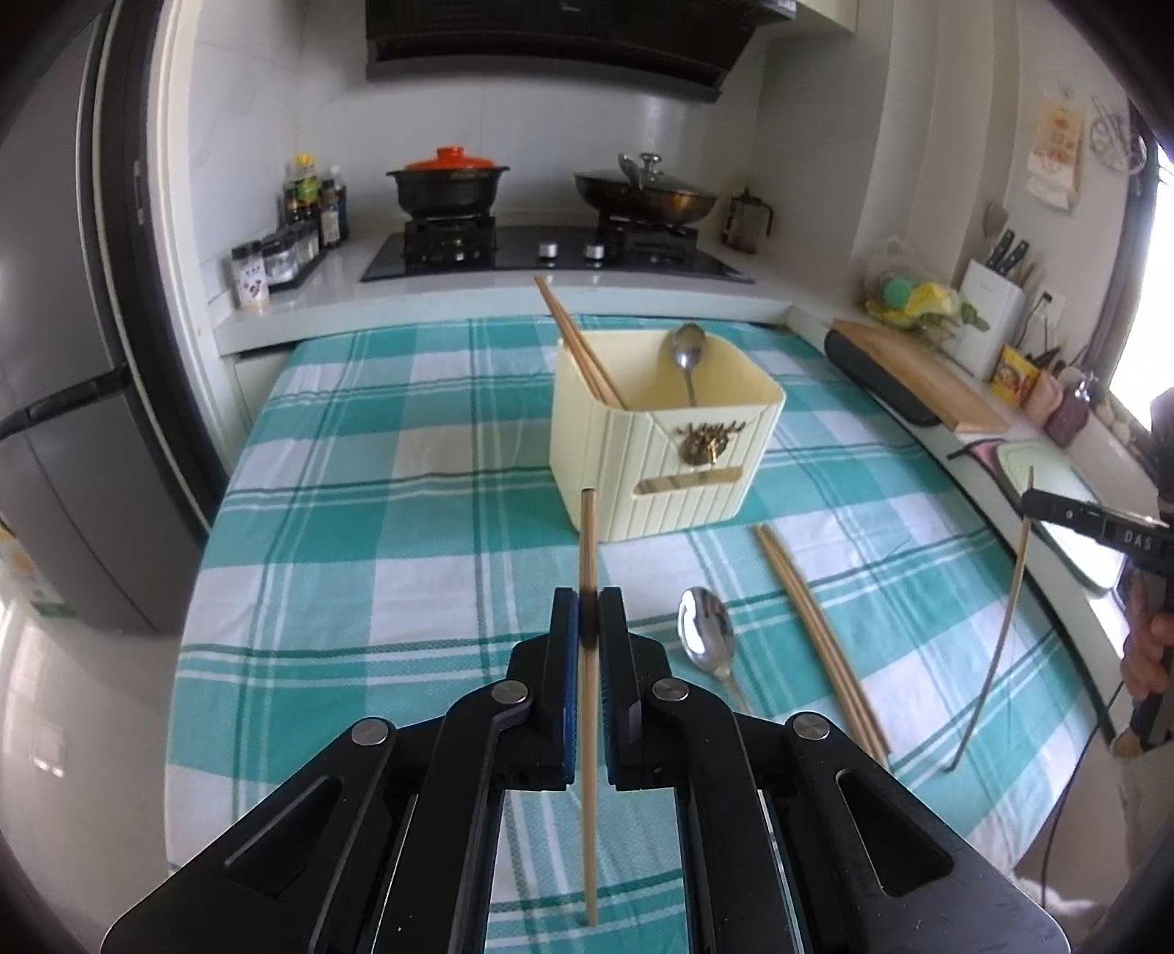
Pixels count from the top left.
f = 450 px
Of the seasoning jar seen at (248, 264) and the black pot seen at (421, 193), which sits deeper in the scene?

black pot

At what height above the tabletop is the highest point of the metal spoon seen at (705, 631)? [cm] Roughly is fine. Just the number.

2

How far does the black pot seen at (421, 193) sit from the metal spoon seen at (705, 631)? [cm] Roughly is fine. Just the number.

84

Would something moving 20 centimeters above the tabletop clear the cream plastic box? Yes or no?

yes

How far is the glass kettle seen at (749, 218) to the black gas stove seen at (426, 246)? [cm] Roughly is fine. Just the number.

86

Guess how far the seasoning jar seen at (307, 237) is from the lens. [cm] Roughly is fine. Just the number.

66

